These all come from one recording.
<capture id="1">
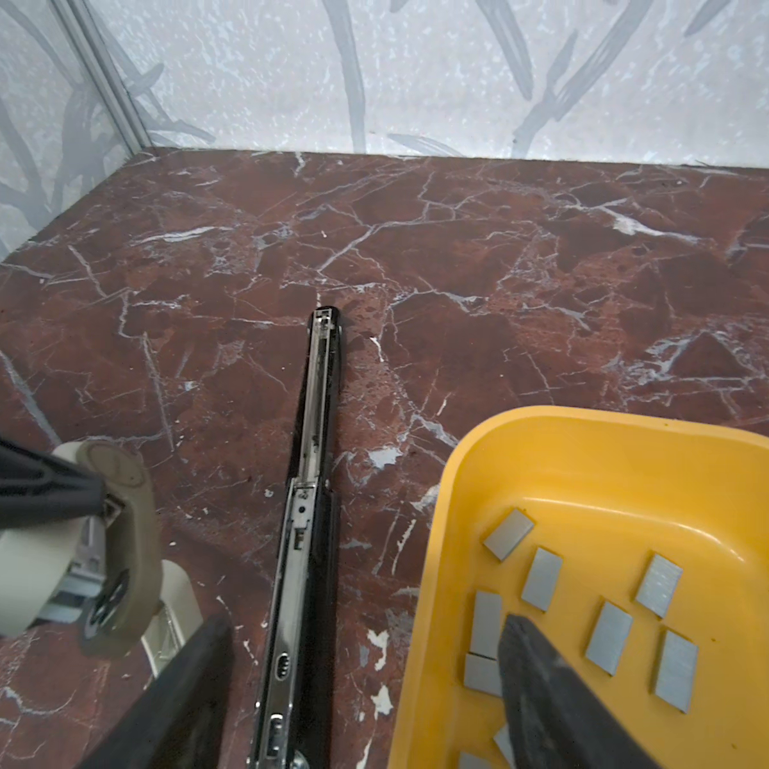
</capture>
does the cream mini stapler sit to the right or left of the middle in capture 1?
left

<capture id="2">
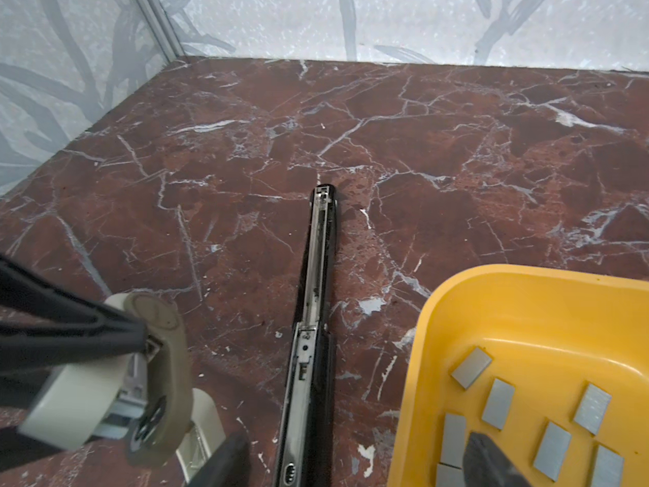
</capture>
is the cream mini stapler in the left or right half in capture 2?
left

